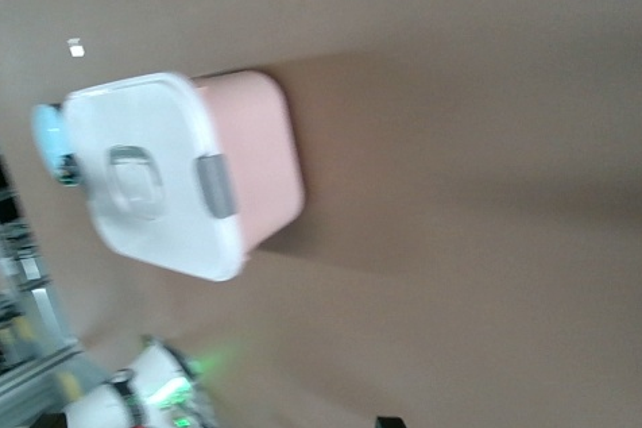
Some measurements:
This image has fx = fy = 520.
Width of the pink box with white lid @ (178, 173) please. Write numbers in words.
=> twenty-three centimetres
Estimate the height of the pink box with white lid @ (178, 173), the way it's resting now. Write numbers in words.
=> sixteen centimetres
